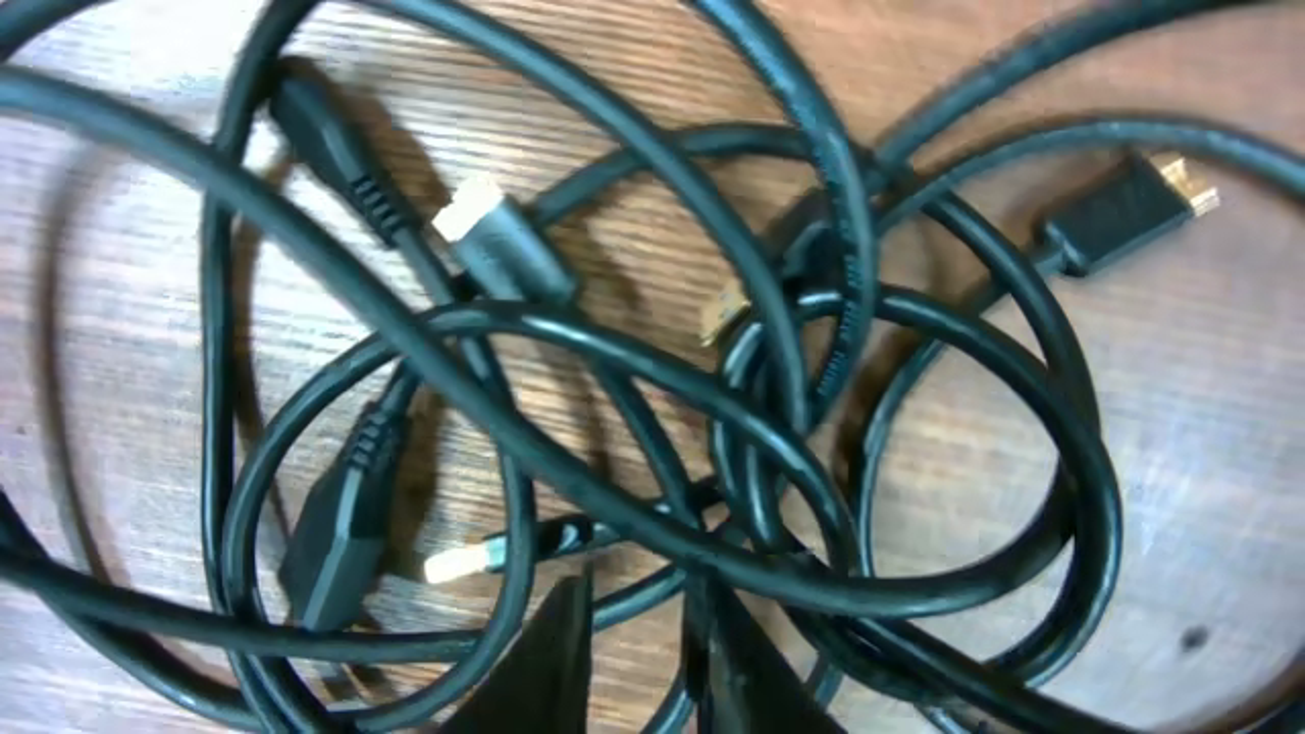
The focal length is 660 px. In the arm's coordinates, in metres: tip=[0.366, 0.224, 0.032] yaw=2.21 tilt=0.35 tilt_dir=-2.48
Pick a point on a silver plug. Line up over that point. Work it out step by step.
Silver plug: pixel (474, 211)
Going straight down, the gripper lands at: (647, 520)
Offset right in the image ≈ -0.032 m
Offset up in the image ≈ 0.060 m
Image right, in the arm's axes = (cos(yaw), sin(yaw)) = (cos(2.21), sin(2.21)) = (-0.597, 0.803)
Image up, in the arm's axes = (-sin(yaw), cos(yaw)) = (-0.803, -0.597)
Move = offset right * image right + offset up * image up = -0.032 * (-0.597, 0.803) + 0.060 * (-0.803, -0.597) = (-0.029, -0.062) m
Target = tip + move = (0.366, 0.224) + (-0.029, -0.062) = (0.337, 0.162) m
Length of the move = sqrt((-0.029)^2 + (-0.062)^2) = 0.068 m
Lined up already (within 0.02 m)? 0.068 >= 0.02, so no
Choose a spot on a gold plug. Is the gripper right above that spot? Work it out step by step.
Gold plug: pixel (1185, 186)
Going straight down, the gripper lands at: (647, 520)
Offset right in the image ≈ 0.103 m
Offset up in the image ≈ 0.067 m
Image right, in the arm's axes = (cos(yaw), sin(yaw)) = (cos(2.21), sin(2.21)) = (-0.597, 0.803)
Image up, in the arm's axes = (-sin(yaw), cos(yaw)) = (-0.803, -0.597)
Move = offset right * image right + offset up * image up = 0.103 * (-0.597, 0.803) + 0.067 * (-0.803, -0.597) = (-0.115, 0.043) m
Target = tip + move = (0.366, 0.224) + (-0.115, 0.043) = (0.251, 0.267) m
Length of the move = sqrt((-0.115)^2 + 0.043^2) = 0.123 m
Lined up (within 0.02 m)? 0.123 >= 0.02, so no
